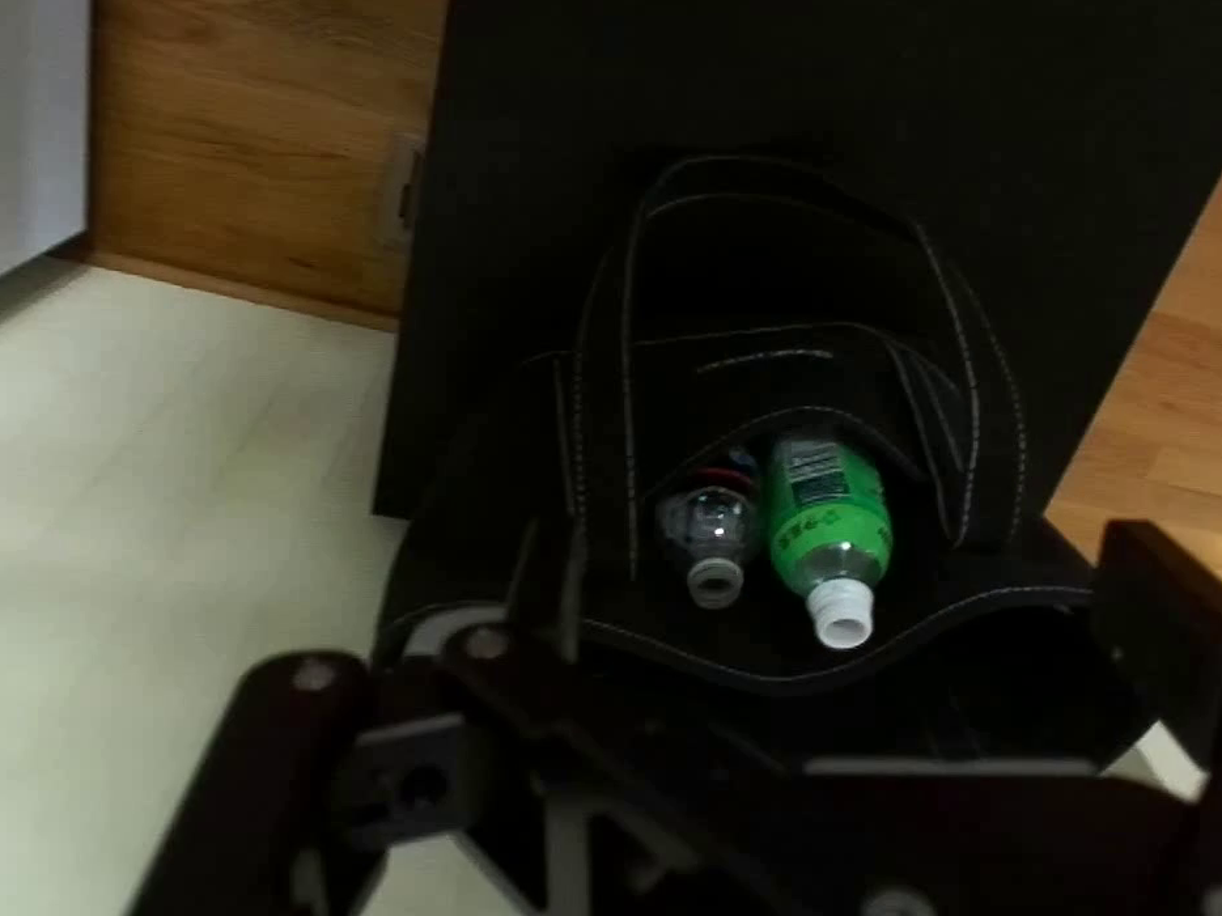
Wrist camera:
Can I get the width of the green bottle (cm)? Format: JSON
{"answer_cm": 6.4}
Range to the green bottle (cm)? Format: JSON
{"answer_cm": 48.6}
